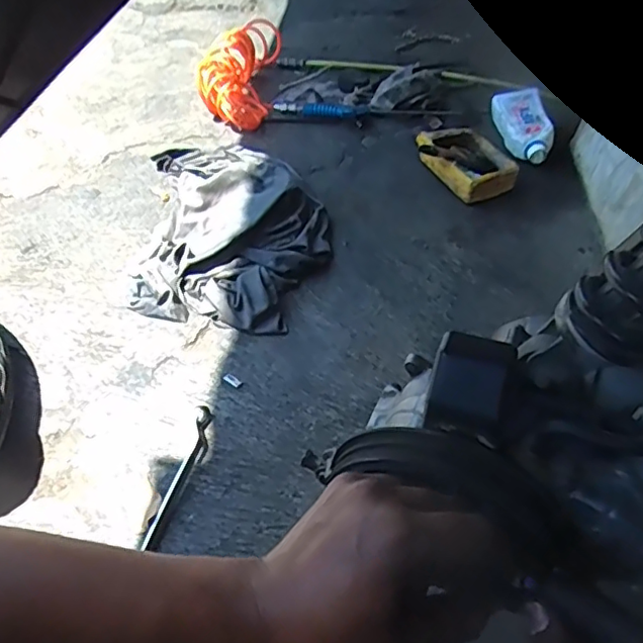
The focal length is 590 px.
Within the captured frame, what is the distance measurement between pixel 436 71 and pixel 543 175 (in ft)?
1.391

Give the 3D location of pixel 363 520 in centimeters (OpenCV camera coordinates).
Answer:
(1.9, 9.1, 27.0)

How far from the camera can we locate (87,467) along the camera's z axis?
0.705 m

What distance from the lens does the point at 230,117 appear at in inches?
49.09

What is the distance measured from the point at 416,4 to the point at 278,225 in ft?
4.034

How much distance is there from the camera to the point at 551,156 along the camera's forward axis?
1.189 m

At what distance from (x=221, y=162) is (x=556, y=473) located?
89.2cm

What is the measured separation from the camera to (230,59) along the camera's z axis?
133.3 cm

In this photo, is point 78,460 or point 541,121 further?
point 541,121

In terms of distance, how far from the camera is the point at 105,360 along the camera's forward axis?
797mm

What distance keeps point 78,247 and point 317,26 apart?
109.4cm

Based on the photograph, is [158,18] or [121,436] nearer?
[121,436]

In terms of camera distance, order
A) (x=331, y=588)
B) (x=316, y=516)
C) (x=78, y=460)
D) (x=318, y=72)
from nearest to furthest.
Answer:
(x=331, y=588) → (x=316, y=516) → (x=78, y=460) → (x=318, y=72)

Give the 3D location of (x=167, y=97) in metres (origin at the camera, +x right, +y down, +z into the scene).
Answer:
(-0.345, -0.501, 1.317)

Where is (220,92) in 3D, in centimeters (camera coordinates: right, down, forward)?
(-20.9, -47.6, 122.6)

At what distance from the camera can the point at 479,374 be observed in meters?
0.307

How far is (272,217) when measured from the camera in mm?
945

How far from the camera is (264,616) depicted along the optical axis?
0.262 meters

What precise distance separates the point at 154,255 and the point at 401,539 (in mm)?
732

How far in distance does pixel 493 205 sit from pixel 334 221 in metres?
0.322

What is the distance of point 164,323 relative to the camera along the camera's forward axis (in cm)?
84.2

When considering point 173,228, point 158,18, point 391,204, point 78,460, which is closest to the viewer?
point 78,460

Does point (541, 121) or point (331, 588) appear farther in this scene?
point (541, 121)
